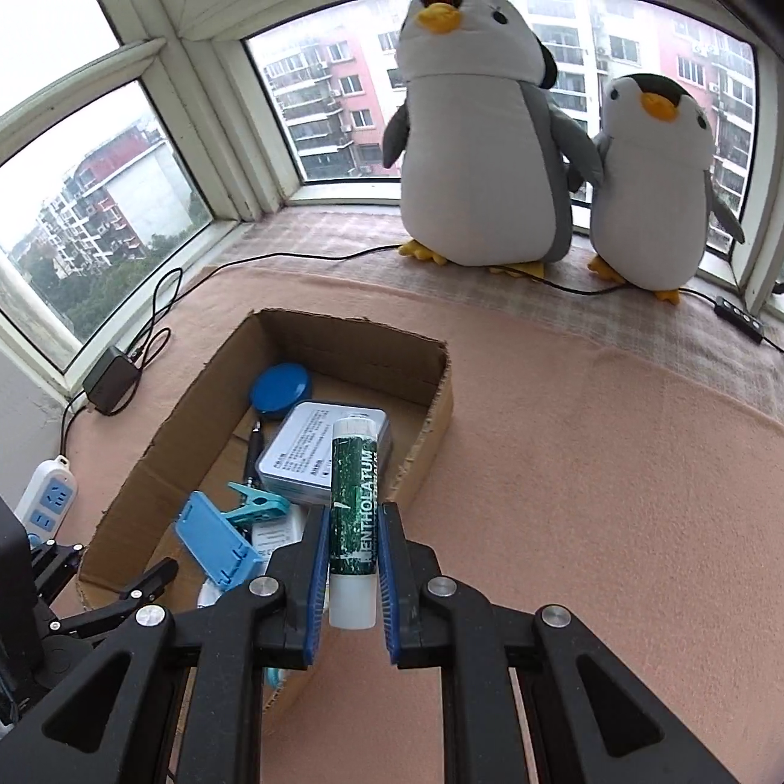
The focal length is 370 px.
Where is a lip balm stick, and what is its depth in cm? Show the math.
Position in the image: (355, 433)
Endpoints: (331, 522), (375, 523)
Size in pixels = sqrt((375 - 331)^2 + (523 - 522)^2) = 44 px
Real size: about 1.4 cm
Distance from the camera = focal length * real size / size in pixels = 370 * 1.4 / 44 = 11.8 cm
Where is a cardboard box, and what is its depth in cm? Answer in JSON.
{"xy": [362, 363], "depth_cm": 26.9}
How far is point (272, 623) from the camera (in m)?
0.069
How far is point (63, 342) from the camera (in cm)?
40.4
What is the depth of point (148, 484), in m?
0.241
